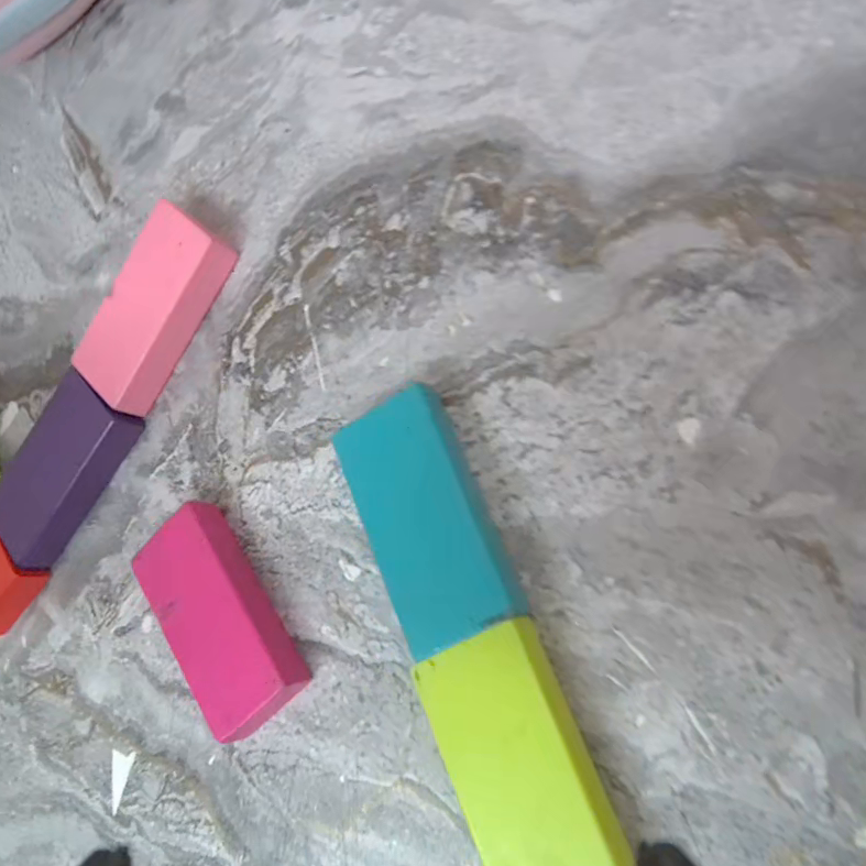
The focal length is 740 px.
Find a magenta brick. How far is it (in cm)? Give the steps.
Position in the image: (219, 621)
Edges: (170, 519), (269, 718)
Apparent span = √((269 − 170)² + (718 − 519)²) = 222 px
Physical span ≈ 6.3 cm
Depth = focal length × physical span ÷ apparent span = 740 × 6.3 ÷ 222 = 21.0 cm
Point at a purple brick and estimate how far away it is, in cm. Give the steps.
Position in the image: (59, 472)
Edges: (6, 550), (105, 402)
Apparent span = √((105 − 6)² + (550 − 402)²) = 178 px
Physical span ≈ 6.1 cm
Depth = focal length × physical span ÷ apparent span = 740 × 6.1 ÷ 178 = 25.4 cm
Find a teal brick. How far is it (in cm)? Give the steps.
Position in the image: (426, 517)
Edges: (377, 406), (472, 636)
Apparent span = √((472 − 377)² + (636 − 406)²) = 249 px
Physical span ≈ 6.0 cm
Depth = focal length × physical span ÷ apparent span = 740 × 6.0 ÷ 249 = 17.8 cm
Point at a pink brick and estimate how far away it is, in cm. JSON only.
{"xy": [156, 300], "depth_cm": 23.4}
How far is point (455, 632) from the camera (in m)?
0.179
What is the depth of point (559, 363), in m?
0.189
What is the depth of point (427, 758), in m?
0.194
